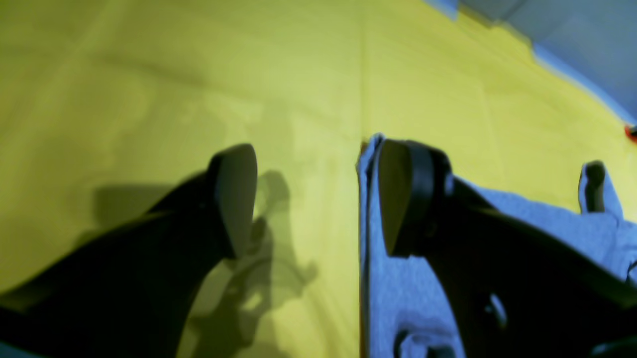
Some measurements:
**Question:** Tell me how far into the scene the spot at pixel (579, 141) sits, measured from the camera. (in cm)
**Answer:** 47.9 centimetres

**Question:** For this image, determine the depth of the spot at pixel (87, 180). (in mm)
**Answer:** 177 millimetres

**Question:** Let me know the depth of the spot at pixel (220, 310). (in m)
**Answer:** 0.178 metres

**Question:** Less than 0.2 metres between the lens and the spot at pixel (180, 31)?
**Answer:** no

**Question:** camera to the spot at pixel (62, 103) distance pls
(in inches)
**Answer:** 7.5 inches

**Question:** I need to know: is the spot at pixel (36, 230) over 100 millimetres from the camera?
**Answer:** yes

